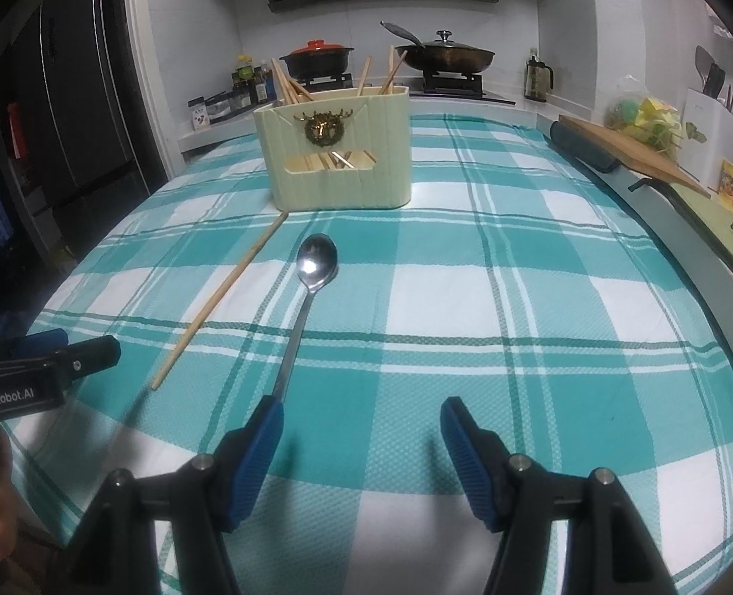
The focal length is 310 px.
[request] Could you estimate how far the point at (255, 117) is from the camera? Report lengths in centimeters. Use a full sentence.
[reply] The z-distance from the camera to the point at (255, 117) is 26.8 cm.
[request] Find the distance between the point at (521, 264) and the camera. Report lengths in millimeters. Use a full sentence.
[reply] The point at (521, 264) is at a depth of 241 mm.
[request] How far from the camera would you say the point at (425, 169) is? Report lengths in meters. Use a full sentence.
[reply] Along the camera's viewing axis, the point at (425, 169) is 0.411 m out.
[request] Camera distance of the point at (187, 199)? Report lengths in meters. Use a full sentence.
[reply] The estimated depth of the point at (187, 199) from the camera is 0.439 m.
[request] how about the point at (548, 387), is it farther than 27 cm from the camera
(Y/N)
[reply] N
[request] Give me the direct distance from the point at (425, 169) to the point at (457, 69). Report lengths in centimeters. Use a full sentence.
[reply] The Euclidean distance from the point at (425, 169) to the point at (457, 69) measures 63.1 cm.
